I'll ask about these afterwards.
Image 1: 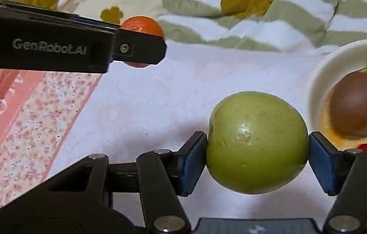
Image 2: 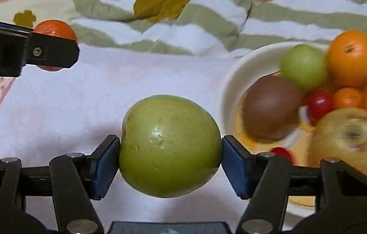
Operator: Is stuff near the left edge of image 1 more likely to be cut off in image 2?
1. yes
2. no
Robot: 1
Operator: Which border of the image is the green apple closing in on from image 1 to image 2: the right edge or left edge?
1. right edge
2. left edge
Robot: 2
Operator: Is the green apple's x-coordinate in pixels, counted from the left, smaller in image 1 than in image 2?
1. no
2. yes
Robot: 1
